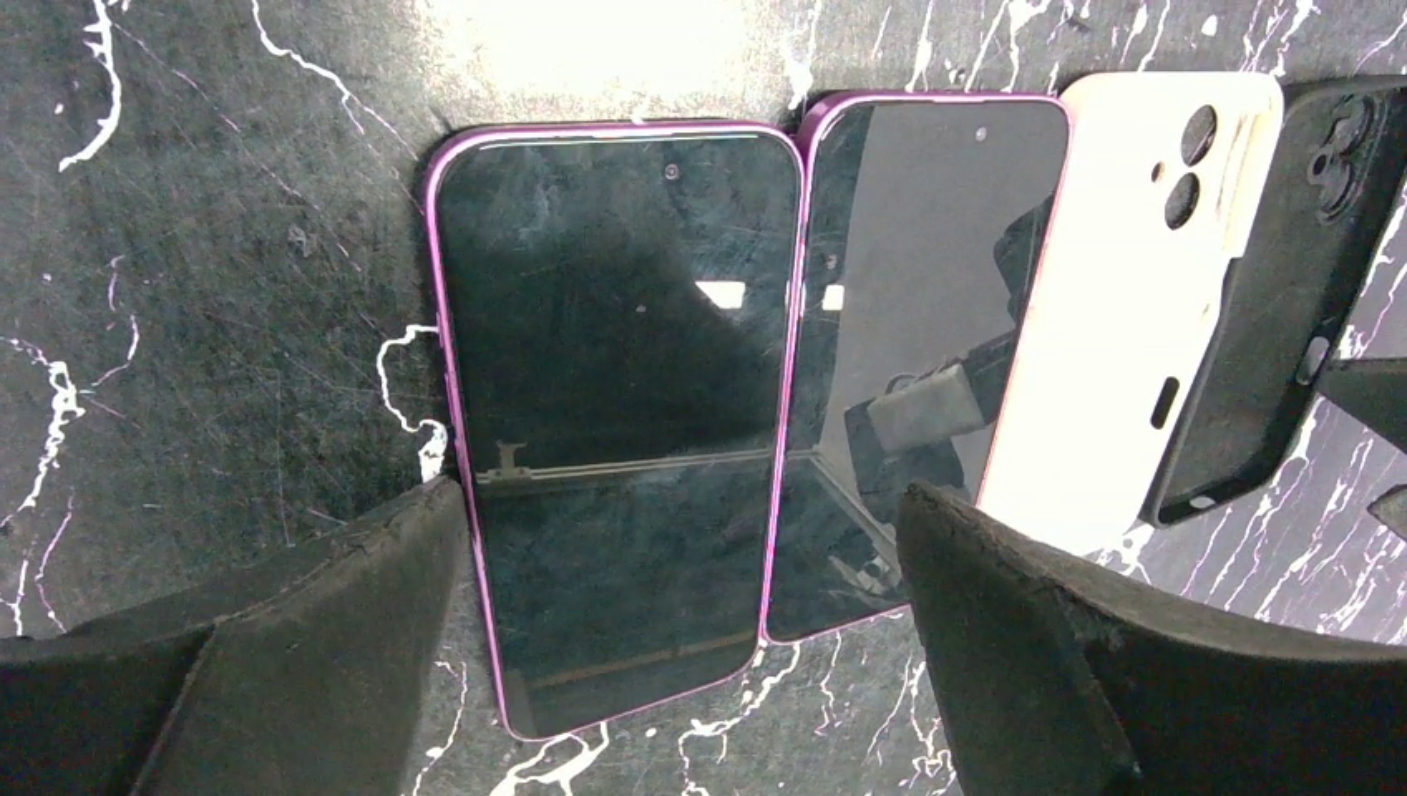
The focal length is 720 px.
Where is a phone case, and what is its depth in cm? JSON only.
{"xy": [1296, 277], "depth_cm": 24.9}
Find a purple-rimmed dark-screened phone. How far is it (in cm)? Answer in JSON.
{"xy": [618, 228], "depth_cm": 13.1}
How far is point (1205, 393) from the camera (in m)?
0.257
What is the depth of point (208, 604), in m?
0.082
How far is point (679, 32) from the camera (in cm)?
12.9
